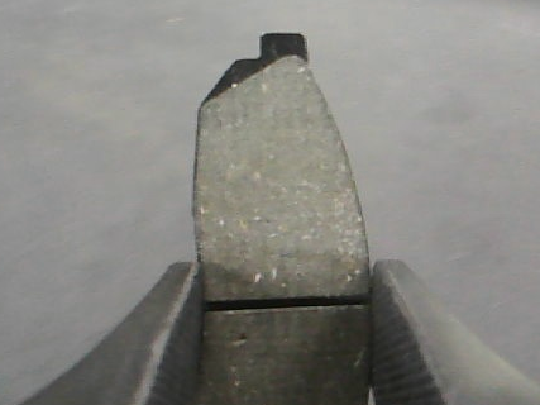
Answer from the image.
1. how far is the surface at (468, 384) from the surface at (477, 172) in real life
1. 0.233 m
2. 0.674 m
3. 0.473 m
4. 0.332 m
3. 0.473 m
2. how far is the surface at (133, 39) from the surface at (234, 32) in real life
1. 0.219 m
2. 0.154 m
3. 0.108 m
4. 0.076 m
3. 0.108 m
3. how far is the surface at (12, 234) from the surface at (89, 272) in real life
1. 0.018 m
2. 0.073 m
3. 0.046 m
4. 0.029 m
2. 0.073 m
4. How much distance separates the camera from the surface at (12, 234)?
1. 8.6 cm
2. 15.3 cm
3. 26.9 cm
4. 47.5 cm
4. 47.5 cm
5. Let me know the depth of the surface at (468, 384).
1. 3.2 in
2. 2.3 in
1. 3.2 in
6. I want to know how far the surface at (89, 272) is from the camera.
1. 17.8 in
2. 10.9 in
1. 17.8 in
